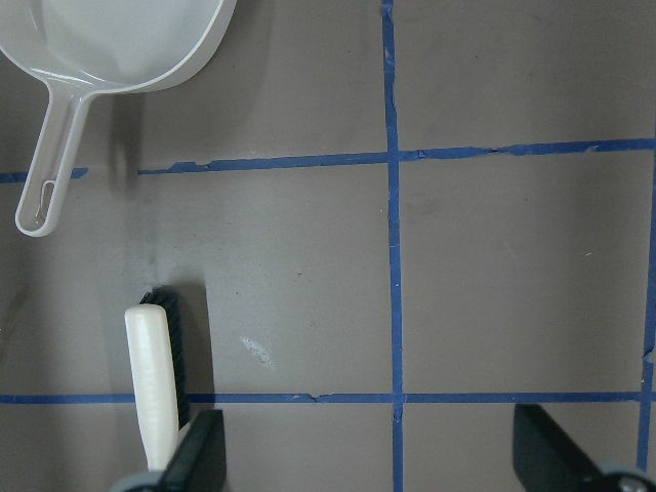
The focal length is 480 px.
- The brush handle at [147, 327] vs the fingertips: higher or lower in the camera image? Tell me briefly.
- The brush handle at [147, 327] is higher in the camera image.
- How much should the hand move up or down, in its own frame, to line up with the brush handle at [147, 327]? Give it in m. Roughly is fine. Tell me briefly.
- It's 0.05 m down in the gripper's frame.
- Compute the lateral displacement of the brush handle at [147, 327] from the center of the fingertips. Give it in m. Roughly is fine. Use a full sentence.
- The left-right offset of the brush handle at [147, 327] with respect to the end effector is 0.18 m to the left.
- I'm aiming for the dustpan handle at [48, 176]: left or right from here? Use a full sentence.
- In this image, the dustpan handle at [48, 176] sits on the gripper's left.
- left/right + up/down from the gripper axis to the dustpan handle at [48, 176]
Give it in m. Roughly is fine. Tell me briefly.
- Go 0.25 m to the left and 0.09 m up.
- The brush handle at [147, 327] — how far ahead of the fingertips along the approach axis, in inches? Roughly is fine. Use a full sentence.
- In the pointing direction, the distance still to close between the jaws and the brush handle at [147, 327] is 11 in.
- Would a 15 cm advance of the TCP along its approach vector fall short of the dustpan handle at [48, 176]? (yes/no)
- Yes.
